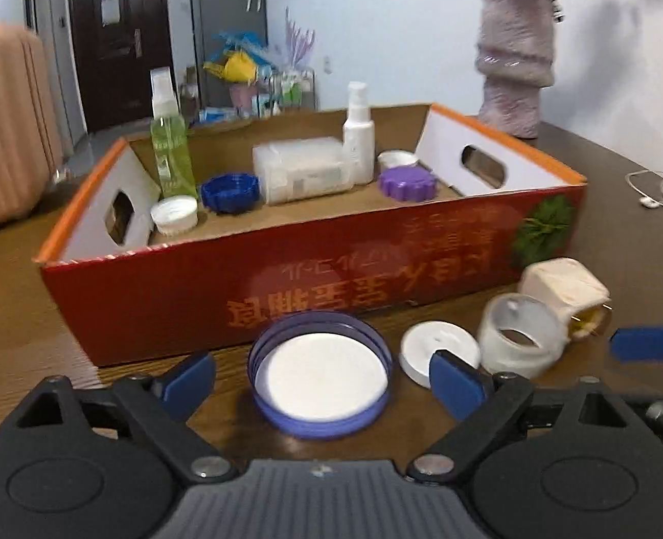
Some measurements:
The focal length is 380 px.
1. Report the depth value at point (164, 150).
29.7 centimeters
2. Depth estimate for point (448, 381), please.
12.1 centimeters
3. Point (335, 148) from point (56, 299), distance?
27.2 centimeters
